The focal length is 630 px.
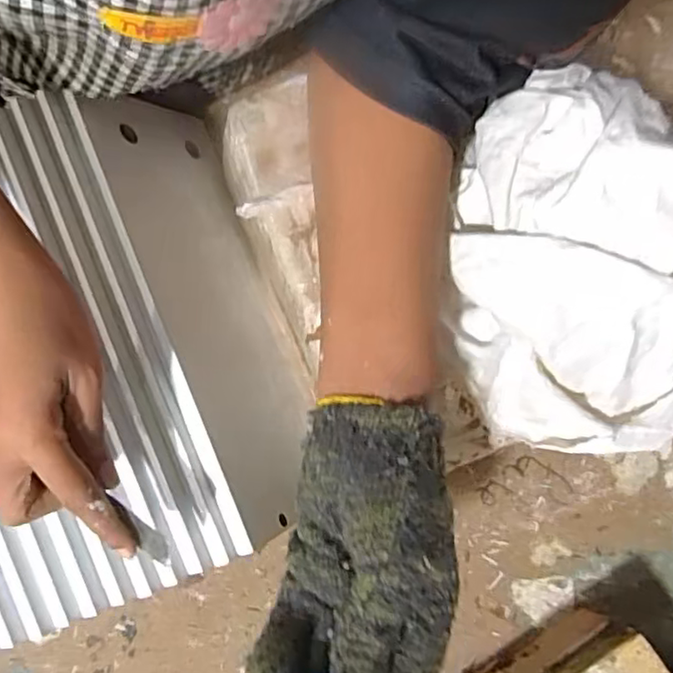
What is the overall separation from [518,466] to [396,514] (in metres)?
0.239

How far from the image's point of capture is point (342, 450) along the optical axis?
290 millimetres

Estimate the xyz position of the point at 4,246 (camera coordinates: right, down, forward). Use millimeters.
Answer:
(-145, -38, 264)

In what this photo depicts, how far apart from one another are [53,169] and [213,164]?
13.0 cm

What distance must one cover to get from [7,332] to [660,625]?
1.541ft

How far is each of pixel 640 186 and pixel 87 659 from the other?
437 millimetres

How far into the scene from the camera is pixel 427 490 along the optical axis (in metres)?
0.277

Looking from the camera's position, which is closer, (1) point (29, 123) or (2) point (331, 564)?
(2) point (331, 564)

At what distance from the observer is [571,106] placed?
1.158 ft

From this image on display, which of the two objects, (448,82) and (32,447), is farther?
(448,82)

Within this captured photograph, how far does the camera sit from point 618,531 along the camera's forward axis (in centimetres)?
47.5

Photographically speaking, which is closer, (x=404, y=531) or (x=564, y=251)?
(x=404, y=531)

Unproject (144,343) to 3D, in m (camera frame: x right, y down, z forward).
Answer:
(-0.112, 0.005, 0.356)

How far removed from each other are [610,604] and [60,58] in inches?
19.57

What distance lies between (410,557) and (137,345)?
196 mm

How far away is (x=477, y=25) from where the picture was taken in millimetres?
319

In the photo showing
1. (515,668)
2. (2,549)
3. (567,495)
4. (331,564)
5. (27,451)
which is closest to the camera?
(27,451)

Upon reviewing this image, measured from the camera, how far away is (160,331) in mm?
357

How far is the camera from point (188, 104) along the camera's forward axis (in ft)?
1.535

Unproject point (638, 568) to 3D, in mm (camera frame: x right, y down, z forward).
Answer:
(214, 170, 467)

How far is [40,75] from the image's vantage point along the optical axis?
1.195ft

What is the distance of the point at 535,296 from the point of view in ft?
1.140

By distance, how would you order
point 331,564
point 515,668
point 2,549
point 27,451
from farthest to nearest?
point 515,668 → point 2,549 → point 331,564 → point 27,451
